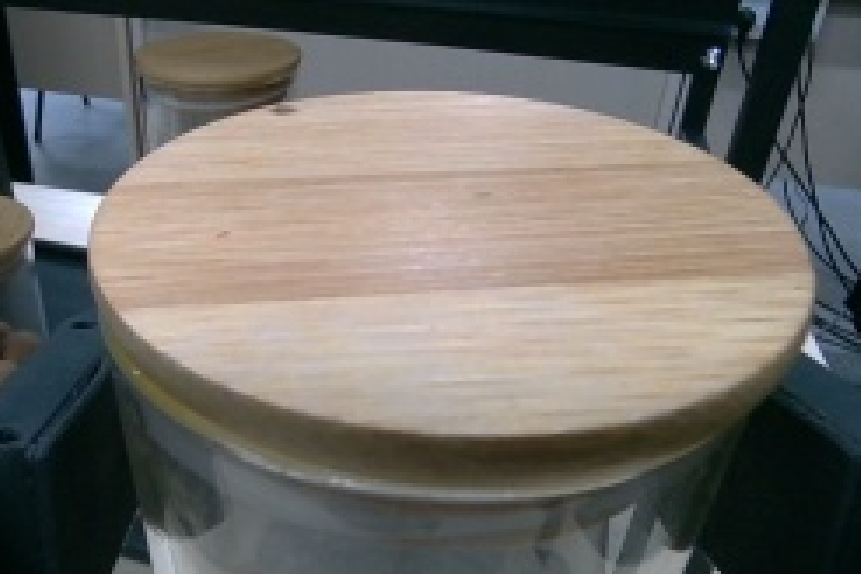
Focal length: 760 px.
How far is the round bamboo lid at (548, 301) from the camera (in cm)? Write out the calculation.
Physical span ≈ 5.9 cm
Endpoints: (93, 275), (806, 317)
Apparent span = √((806 - 93)² + (317 - 275)²) = 714 px
Distance = focal length · physical span / apparent span = 760 · 5.9 / 714 = 6.3 cm
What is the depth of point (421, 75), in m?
1.638
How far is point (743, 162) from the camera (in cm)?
21.8
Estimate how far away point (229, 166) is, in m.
0.084
